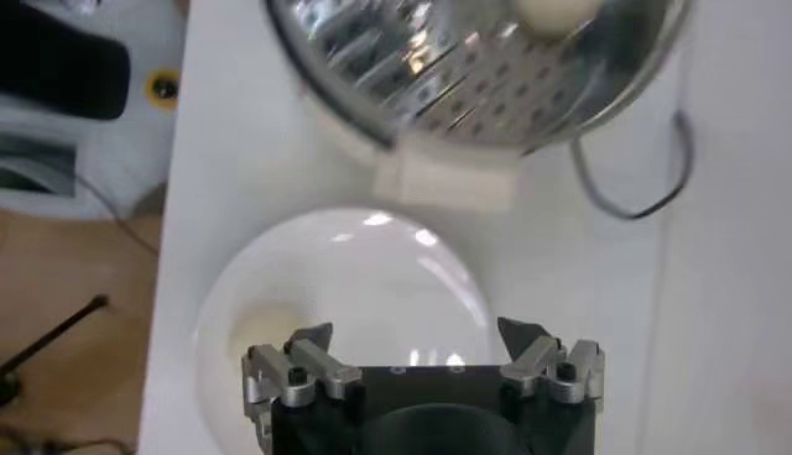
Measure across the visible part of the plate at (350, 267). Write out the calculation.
Actual size ≈ 28.9 cm
Edges: (197, 368), (462, 262)
Size in the image = sqrt((462 - 197)^2 + (368 - 262)^2) = 285 px
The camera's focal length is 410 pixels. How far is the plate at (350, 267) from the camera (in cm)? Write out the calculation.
Depth = focal length * actual size / size in the image = 410 * 28.9 / 285 = 41.6 cm
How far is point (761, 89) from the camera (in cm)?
53.7
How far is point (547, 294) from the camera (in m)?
0.49
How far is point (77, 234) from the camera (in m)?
1.04
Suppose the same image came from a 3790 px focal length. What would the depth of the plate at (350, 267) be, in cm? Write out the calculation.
Depth = focal length * actual size / size in the image = 3790 * 28.9 / 285 = 384.3 cm
